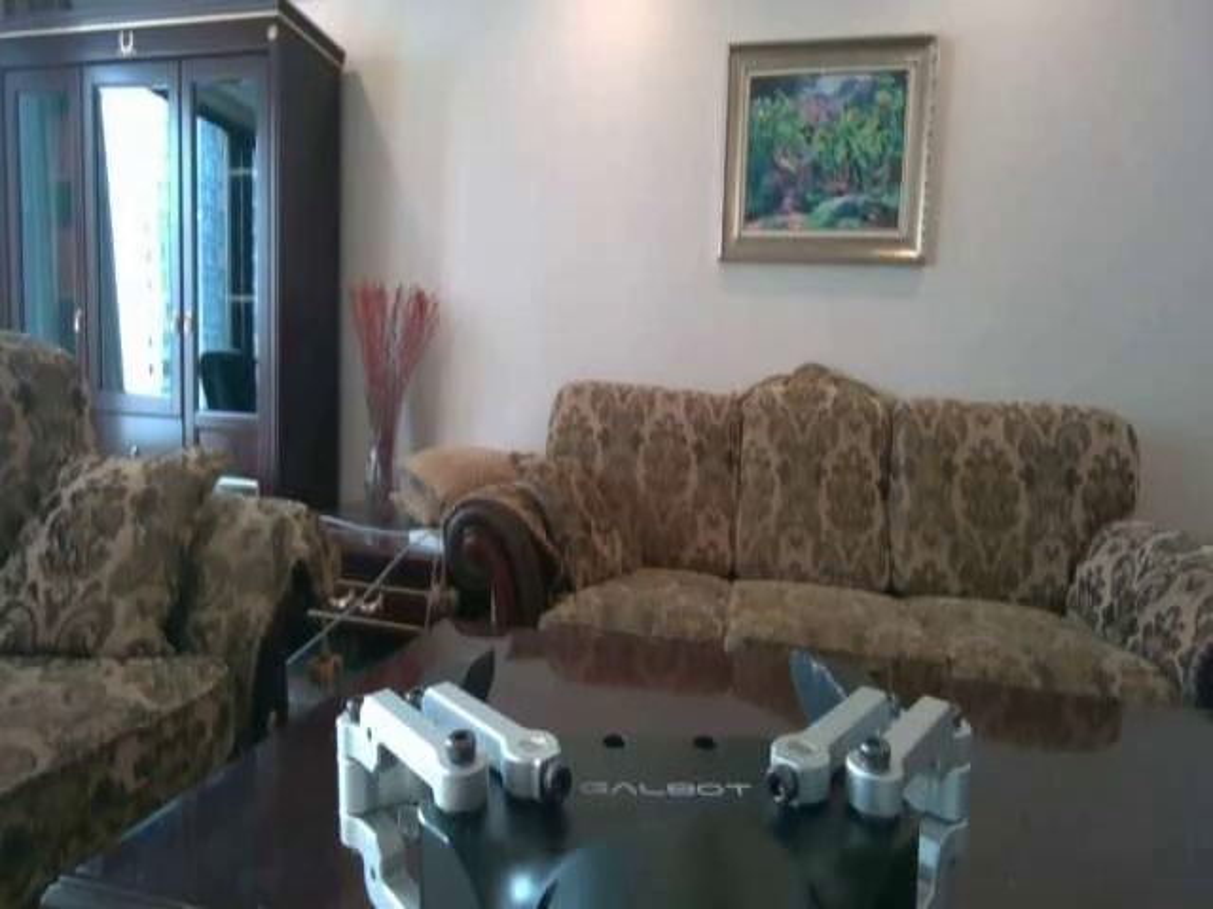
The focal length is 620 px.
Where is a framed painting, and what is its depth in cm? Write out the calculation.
Location: (831, 118)
Edges: (727, 143), (932, 153)
Apparent span = √((932 - 727)² + (153 - 143)²) = 205 px
True span ≈ 78.2 cm
Distance from the camera = focal length × true span / apparent span = 620 × 78.2 / 205 = 236.5 cm
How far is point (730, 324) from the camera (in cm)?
257.3
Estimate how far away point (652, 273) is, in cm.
263.6
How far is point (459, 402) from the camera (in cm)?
284.8
